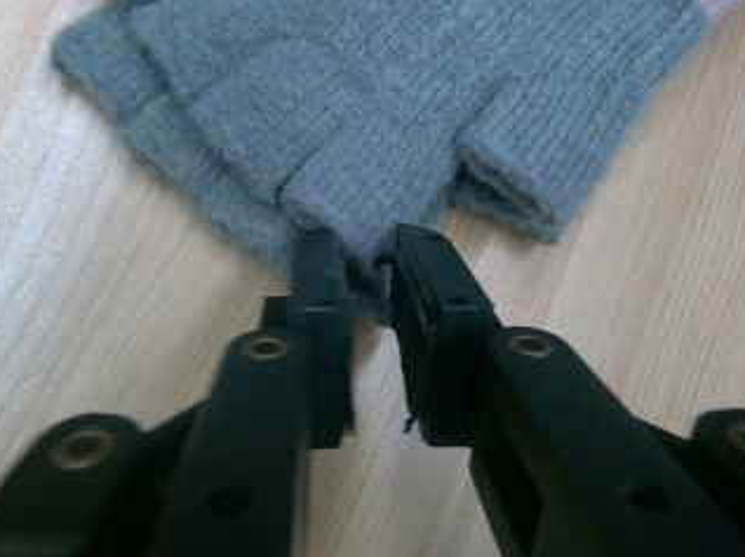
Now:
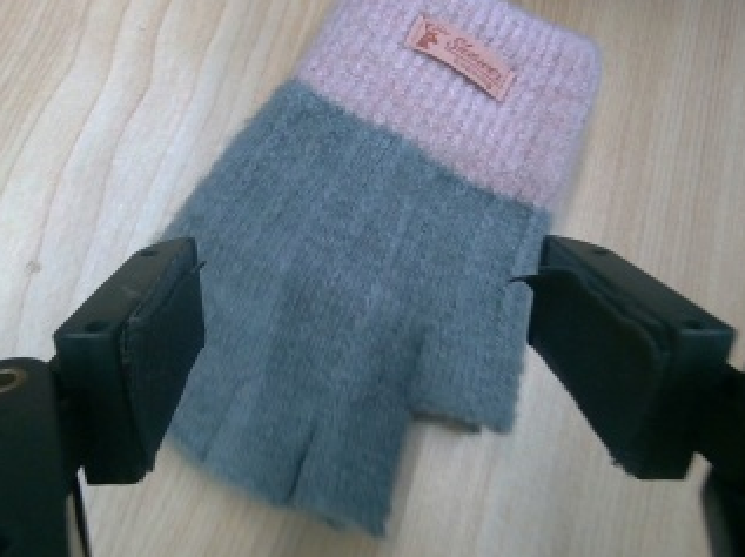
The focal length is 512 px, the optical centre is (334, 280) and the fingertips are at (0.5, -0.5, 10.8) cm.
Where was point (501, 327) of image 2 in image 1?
[598, 117]
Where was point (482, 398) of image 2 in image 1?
[547, 174]
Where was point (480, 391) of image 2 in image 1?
[548, 167]
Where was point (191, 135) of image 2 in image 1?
out of view
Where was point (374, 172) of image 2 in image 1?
out of view
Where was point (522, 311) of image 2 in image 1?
[627, 113]
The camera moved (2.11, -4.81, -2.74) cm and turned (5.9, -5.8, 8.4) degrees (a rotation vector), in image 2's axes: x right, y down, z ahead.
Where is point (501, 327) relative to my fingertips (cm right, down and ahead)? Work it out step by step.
Match in image 1: (598, 117)
Lens distortion: small
Corrected for the turn = (598, 117) rotated by (-5.9, 5.8, -8.4) degrees = (633, 125)
Disparity in y = 125 − 327 = -202 px
Pixels from centre = 125 − 280 = -155 px
Depth = (focal length × move down − pixels from centre × move ahead) ÷ disparity = (512 × (-4.81) − (-155) × (-2.74)) ÷ (-202) = (-2462.72 − 424.7) ÷ (-202) = -2887.42 ÷ (-202) = 14.3 cm
Right of the camera = (x − centre x) × depth ÷ focal length = (501 − 334) × 14.3 ÷ 512 = 4.7 cm
Down from the camera = (y − centre y) × depth ÷ focal length = (327 − 280) × 14.3 ÷ 512 = 1.3 cm
From the fingertips = (right, down, depth) − fingertips = (4.7, 1.3, 14.3) − (0.5, -0.5, 10.8) = (4.2, 1.8, 3.5) cm
Between the fingers? no
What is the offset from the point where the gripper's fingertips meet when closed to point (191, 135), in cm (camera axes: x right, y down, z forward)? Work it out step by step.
Match in image 1: out of view, so can't triangulate
Estimated depth ≈ 17.0 cm
Right of the camera = (x − centre x) × depth ÷ focal length = (191 − 334) × 17.0 ÷ 512 = -4.7 cm
Down from the camera = (y − centre y) × depth ÷ focal length = (135 − 280) × 17.0 ÷ 512 = -4.8 cm
From the fingertips = (right, down, depth) − fingertips = (-4.7, -4.8, 17.0) − (0.5, -0.5, 10.8) = (-5.2, -4.3, 6.2) cm
Between the fingers? no
